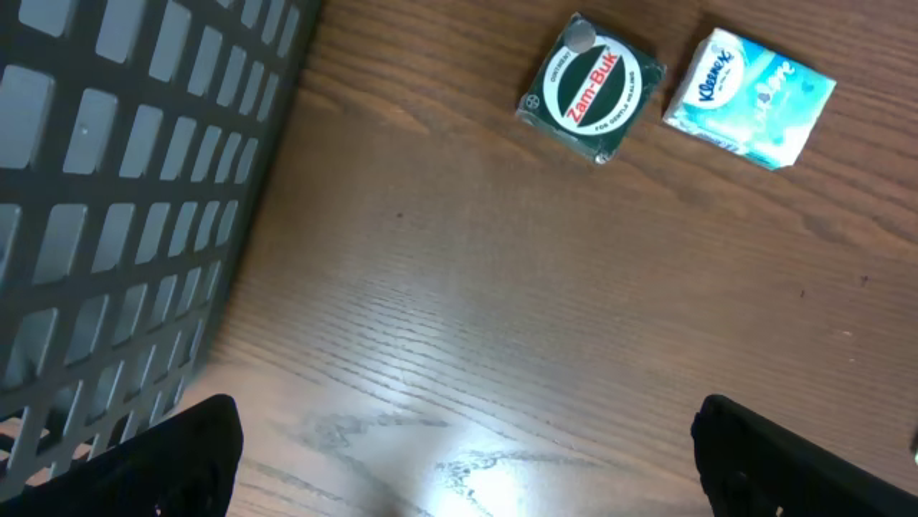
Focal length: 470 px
Prompt: Hit the pack at column 749, row 98 from its left side, as seen in the image: would it move toward the picture's middle?
Response: No.

Prompt: When the gripper slides sideways to push the pack at column 749, row 98, which side of the gripper trails, right or left, from the camera's view?
Response: Left.

